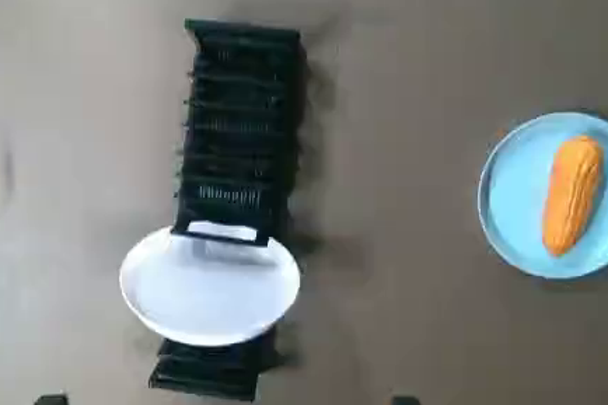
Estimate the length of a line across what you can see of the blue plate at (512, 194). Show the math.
True size ≈ 18.7 cm
Edge pixels: (563, 112), (563, 278)
Size in the image = 278 - 112 = 166 px
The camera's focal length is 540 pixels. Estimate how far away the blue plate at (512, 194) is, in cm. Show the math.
Distance = focal length · true size / size in the image = 540 · 18.7 / 166 = 60.8 cm
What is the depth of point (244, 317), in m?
0.526
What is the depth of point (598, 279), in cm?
62.5
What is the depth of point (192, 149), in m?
0.603
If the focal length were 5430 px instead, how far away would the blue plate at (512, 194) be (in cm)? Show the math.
Distance = focal length · true size / size in the image = 5430 · 18.7 / 166 = 611.7 cm
